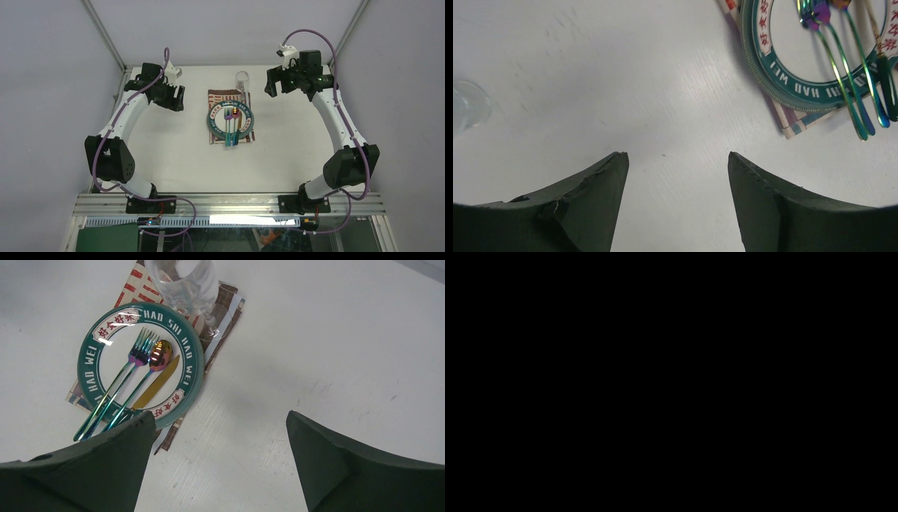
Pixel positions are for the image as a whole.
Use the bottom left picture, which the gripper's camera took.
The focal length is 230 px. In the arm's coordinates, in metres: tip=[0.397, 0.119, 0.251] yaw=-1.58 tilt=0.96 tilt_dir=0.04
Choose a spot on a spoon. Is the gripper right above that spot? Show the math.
Spoon: at (160, 354)
Where the gripper would land: (234, 409)
Gap right in the picture ≈ -0.115 m
Gap up in the picture ≈ 0.088 m
Picture right, in the arm's axes = (cos(yaw), sin(yaw)) = (cos(-1.58), sin(-1.58)) = (-0.009, -1.000)
Picture up, in the arm's axes = (-sin(yaw), cos(yaw)) = (1.000, -0.009)
Move = gap right × picture right + gap up × picture up = -0.115 × (-0.009, -1.000) + 0.088 × (1.000, -0.009) = (0.089, 0.114) m
New position = tip + move = (0.397, 0.119) + (0.089, 0.114) = (0.486, 0.233) m
Distance to move = √(0.089² + 0.114²) = 0.145 m
Lined up (within 0.02 m)? 0.145 ≥ 0.02, so no
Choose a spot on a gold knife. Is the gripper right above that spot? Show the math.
Gold knife: at (157, 383)
Where the gripper would land: (234, 409)
Gap right in the picture ≈ -0.123 m
Gap up in the picture ≈ 0.044 m
Picture right, in the arm's axes = (cos(yaw), sin(yaw)) = (cos(-1.58), sin(-1.58)) = (-0.009, -1.000)
Picture up, in the arm's axes = (-sin(yaw), cos(yaw)) = (1.000, -0.009)
Move = gap right × picture right + gap up × picture up = -0.123 × (-0.009, -1.000) + 0.044 × (1.000, -0.009) = (0.045, 0.123) m
New position = tip + move = (0.397, 0.119) + (0.045, 0.123) = (0.442, 0.242) m
Distance to move = √(0.045² + 0.123²) = 0.131 m
Lined up (within 0.02 m)? 0.131 ≥ 0.02, so no
